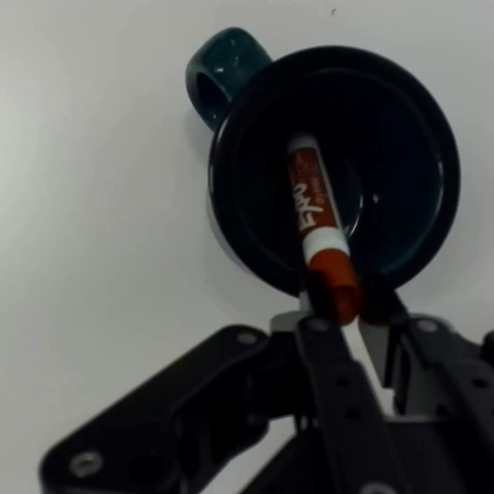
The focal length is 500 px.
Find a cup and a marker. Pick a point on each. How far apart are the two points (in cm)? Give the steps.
Cup: pixel (333, 91), depth ≈ 21.8 cm
Marker: pixel (324, 249), depth ≈ 19.2 cm
Gap in the image plane ≈ 6.9 cm
Depth gap = 21.8 − 19.2 = 2.6 cm
Total distance = √(gap in the image plane² + depth gap²) = √(6.9² + 2.6²) = 7.4 cm
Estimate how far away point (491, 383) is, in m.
0.097
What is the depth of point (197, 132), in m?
0.283
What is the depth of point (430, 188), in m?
0.214
